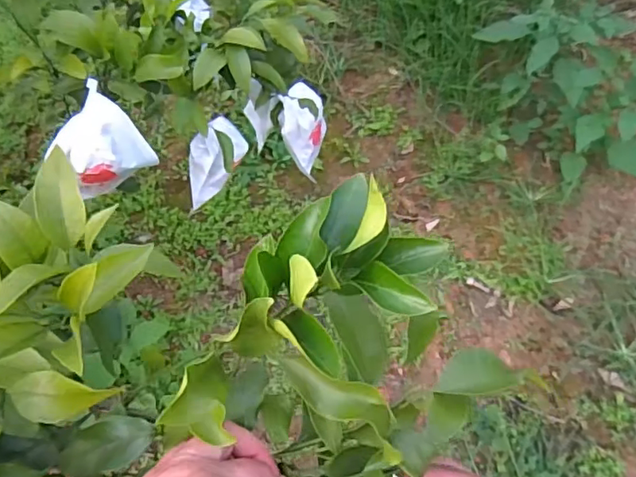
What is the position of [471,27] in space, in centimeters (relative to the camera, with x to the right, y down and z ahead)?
(43.1, -60.0, 160.0)

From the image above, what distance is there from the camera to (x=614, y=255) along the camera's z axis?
1.528 m

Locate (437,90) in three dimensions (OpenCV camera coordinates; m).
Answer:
(0.351, -0.445, 1.682)

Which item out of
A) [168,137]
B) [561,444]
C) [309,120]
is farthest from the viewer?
[168,137]

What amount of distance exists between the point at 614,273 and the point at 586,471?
1.674ft

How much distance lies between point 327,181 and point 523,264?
0.559 m

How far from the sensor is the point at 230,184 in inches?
60.93

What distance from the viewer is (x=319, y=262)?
31.0 cm

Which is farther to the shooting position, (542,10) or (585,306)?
(585,306)

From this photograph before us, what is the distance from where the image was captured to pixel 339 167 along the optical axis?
1606mm

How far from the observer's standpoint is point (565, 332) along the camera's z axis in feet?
4.650

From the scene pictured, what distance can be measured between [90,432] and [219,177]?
51.5 cm

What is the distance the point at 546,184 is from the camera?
1.616m

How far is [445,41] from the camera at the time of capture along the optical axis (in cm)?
162.9

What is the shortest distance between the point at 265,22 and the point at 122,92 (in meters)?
0.210

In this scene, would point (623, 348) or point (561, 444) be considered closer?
point (561, 444)

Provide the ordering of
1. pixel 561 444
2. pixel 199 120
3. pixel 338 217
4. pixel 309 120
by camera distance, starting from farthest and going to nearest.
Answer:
pixel 561 444
pixel 309 120
pixel 199 120
pixel 338 217

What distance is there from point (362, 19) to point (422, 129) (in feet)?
1.494

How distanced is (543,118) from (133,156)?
1248mm

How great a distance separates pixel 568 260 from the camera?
4.887ft

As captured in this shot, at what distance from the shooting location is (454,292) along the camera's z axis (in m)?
1.458

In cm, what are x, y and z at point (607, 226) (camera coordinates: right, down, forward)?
(76.5, -3.6, 155.8)

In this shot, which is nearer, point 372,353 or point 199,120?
point 372,353
